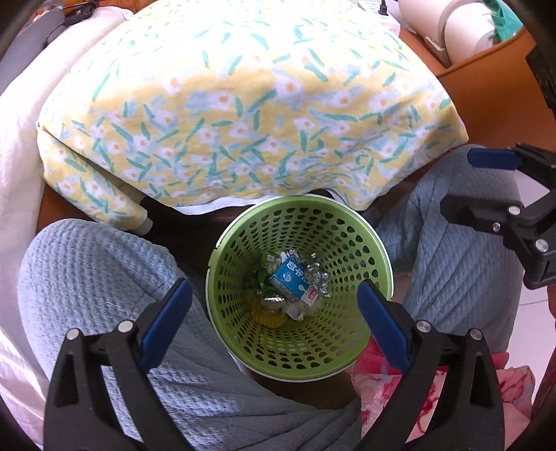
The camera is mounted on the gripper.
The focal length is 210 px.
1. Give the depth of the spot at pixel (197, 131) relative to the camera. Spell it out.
sixteen centimetres
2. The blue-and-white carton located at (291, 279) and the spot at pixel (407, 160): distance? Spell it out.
thirty-three centimetres
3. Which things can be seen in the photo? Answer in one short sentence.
There is a round perforated basket with some rubbish in it, a floral-patterned cloth, grey towel-like fabric and black gripper parts.
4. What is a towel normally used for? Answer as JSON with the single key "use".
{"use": "drying things"}
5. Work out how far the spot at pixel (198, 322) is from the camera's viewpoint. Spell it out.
sixteen centimetres
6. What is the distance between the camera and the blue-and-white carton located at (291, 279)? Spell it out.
forty-four centimetres
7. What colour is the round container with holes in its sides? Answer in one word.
Green
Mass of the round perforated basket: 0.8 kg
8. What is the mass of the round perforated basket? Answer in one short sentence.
The round perforated basket has a mass of 0.8 kg.
